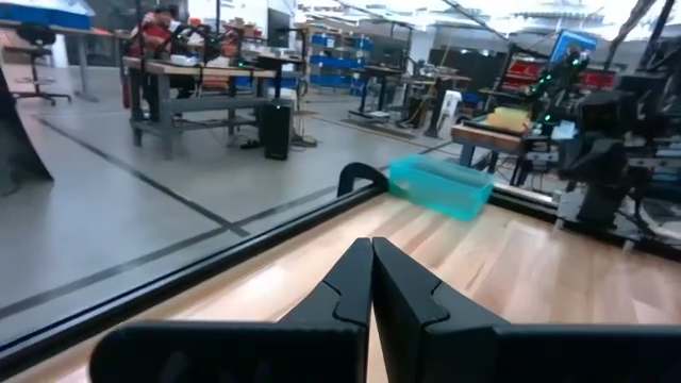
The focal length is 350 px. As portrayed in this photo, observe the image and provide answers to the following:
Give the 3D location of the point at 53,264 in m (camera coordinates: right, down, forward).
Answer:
(-1.415, 0.343, 1.670)

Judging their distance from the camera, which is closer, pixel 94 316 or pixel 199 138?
pixel 94 316

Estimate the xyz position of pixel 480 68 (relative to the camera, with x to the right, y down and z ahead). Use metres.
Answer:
(1.987, -1.816, 4.947)

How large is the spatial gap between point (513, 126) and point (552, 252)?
4.853 feet

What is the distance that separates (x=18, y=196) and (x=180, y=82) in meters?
1.845

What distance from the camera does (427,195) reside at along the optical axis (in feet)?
2.120

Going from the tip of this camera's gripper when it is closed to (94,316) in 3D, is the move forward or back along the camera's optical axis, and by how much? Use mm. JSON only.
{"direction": "forward", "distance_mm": 178}

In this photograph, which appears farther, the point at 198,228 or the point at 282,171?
the point at 282,171

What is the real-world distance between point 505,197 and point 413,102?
513.9 cm

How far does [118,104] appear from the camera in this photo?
472.7 centimetres

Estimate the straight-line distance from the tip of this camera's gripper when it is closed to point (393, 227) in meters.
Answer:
0.456

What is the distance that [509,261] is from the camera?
502 millimetres

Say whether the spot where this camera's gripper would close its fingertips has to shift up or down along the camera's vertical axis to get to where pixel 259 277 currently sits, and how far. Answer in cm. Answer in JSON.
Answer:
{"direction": "down", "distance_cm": 7.5}

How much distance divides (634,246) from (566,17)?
15.692ft

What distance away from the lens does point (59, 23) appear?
12.376 ft

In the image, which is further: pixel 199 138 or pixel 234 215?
pixel 199 138

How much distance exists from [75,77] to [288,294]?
20.391 ft

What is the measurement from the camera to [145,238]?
77.57 inches

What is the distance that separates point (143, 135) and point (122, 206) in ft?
6.070

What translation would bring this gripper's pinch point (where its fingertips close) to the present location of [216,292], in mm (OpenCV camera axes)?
(-141, 83, 248)

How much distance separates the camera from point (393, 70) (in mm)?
5355

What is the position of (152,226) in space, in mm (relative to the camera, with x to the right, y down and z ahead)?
(-1173, 195, 2116)

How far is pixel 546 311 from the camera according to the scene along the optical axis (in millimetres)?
400

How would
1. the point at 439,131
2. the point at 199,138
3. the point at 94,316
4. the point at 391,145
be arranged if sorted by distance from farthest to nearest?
the point at 439,131
the point at 391,145
the point at 199,138
the point at 94,316

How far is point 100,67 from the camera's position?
5.202 metres

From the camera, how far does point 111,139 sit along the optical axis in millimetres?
3528

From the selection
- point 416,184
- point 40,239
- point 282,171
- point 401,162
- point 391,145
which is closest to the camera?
point 416,184
